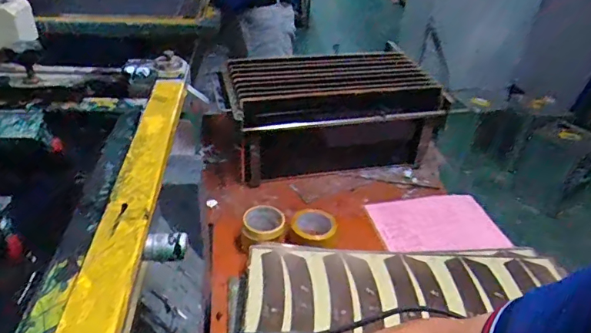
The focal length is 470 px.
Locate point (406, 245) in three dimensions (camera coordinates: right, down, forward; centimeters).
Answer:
(25.3, 18.0, 107.3)

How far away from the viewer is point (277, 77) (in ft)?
3.93

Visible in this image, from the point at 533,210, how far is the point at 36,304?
6.451 ft

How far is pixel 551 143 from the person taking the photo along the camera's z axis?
1932 millimetres

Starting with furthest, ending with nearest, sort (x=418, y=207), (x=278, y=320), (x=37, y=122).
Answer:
1. (x=418, y=207)
2. (x=278, y=320)
3. (x=37, y=122)

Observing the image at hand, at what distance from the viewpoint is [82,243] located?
44.2 centimetres

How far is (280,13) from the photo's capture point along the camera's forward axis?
60.69 inches

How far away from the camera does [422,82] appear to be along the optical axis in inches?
44.34

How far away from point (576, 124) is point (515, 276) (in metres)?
1.19

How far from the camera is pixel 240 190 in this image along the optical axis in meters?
1.20

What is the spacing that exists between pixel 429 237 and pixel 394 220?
0.287ft

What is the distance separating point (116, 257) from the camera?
0.39m

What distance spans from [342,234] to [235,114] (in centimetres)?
36.9

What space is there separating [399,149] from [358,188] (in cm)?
24.0

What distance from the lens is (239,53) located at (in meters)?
1.76

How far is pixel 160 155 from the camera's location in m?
0.51

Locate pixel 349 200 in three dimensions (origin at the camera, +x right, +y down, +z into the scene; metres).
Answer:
(0.138, 0.085, 1.197)

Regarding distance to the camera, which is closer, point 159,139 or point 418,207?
point 159,139

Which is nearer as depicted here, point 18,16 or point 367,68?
point 18,16

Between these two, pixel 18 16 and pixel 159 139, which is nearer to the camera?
pixel 159 139

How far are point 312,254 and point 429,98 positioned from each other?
50.7cm

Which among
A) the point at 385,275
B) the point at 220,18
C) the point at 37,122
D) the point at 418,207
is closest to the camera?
the point at 37,122

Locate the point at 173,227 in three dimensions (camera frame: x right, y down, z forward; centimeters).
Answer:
(-19.8, 9.8, 76.6)
